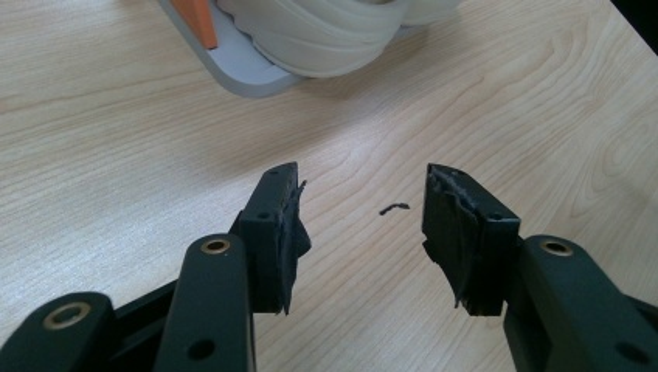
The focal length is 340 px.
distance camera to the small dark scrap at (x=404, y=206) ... 20.3 cm
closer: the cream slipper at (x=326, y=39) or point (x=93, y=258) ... point (x=93, y=258)
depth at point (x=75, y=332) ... 5.2 cm
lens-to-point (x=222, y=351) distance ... 4.9 cm
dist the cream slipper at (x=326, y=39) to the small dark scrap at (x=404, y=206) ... 10.3 cm
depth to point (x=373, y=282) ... 17.8 cm
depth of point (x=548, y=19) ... 36.2 cm
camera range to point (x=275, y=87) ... 19.4 cm
